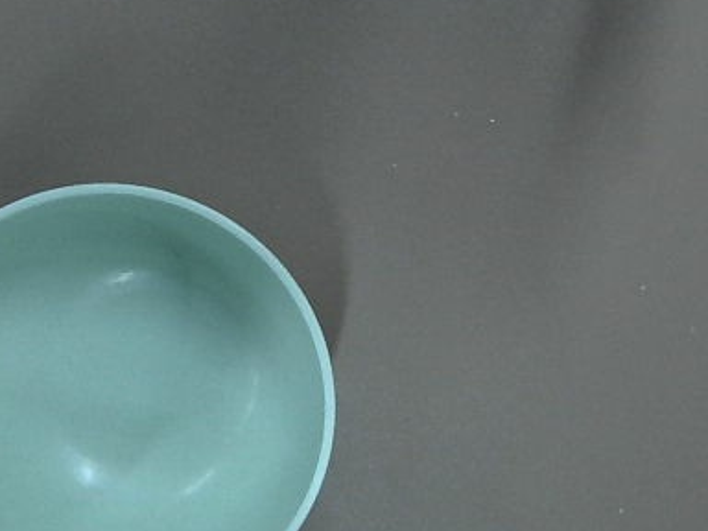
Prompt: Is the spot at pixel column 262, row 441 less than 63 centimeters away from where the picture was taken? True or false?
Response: True

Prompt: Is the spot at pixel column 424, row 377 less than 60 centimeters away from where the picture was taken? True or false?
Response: True

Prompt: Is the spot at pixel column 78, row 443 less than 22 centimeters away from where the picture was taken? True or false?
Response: False

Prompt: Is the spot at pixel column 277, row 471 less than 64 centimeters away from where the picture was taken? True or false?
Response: True

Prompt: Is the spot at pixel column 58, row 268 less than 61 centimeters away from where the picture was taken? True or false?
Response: True

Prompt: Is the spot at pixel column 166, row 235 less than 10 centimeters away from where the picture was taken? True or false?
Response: False

